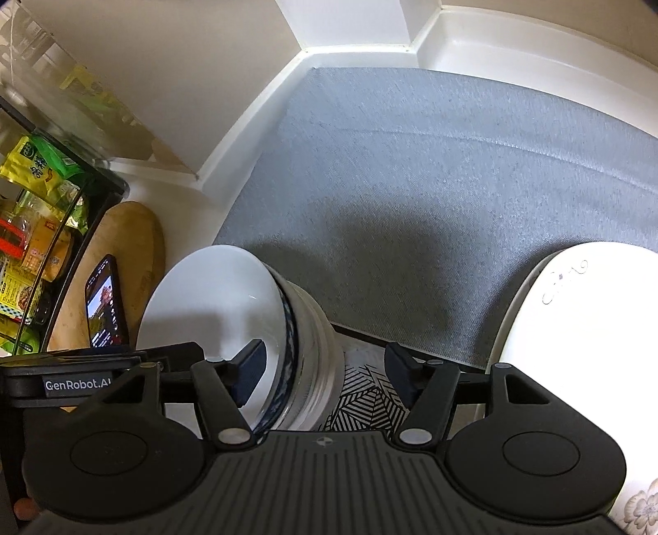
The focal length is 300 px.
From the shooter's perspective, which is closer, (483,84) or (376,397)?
(376,397)

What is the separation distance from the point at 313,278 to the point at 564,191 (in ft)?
0.750

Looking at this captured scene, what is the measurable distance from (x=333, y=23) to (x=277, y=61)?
83 mm

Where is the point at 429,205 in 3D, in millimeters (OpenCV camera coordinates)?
(85, -56, 229)

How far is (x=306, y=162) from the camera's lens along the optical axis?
0.950 ft

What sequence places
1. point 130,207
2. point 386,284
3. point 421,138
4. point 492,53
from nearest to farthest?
point 386,284
point 421,138
point 492,53
point 130,207

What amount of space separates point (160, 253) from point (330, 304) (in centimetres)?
22.4

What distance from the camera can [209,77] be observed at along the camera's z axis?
0.237 m

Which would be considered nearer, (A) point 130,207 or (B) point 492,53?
(B) point 492,53

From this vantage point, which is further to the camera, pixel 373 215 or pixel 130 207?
pixel 130 207

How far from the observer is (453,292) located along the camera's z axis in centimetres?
20.0

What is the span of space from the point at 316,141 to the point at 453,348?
9.35 inches

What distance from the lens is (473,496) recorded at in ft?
0.121

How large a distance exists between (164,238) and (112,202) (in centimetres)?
21.9

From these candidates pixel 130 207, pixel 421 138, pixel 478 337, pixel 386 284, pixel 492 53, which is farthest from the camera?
pixel 130 207

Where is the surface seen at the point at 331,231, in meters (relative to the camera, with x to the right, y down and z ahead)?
(0.007, -0.037, 0.252)

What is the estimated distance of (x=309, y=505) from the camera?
0.127ft

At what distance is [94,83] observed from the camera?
6.09 inches

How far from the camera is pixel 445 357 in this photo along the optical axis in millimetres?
187

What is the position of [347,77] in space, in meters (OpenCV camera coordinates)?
(0.030, -0.243, 0.316)

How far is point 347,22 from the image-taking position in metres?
0.260

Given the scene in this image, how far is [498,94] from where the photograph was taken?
237 millimetres
